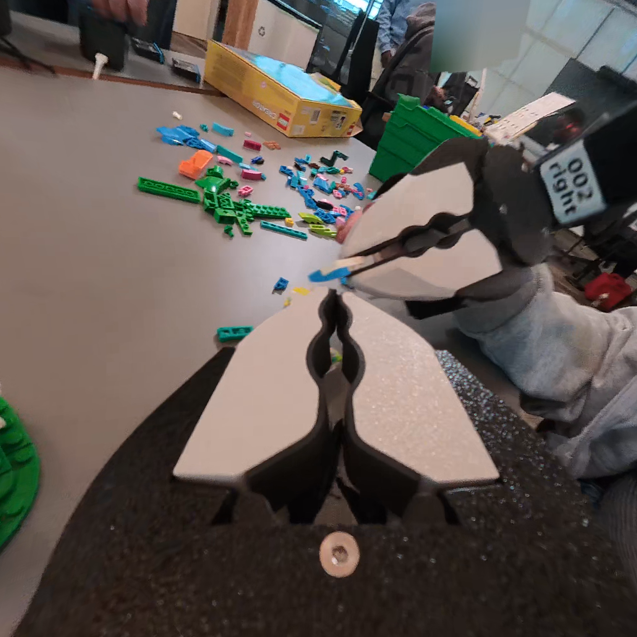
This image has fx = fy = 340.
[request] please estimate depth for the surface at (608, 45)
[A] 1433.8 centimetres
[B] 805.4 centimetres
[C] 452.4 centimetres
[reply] C
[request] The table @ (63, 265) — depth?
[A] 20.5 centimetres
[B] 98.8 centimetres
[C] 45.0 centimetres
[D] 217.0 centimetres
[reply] A
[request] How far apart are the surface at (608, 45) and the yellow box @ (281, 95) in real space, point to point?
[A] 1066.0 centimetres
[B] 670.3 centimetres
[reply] B
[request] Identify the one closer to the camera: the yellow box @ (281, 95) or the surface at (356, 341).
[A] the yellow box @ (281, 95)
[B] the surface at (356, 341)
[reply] B
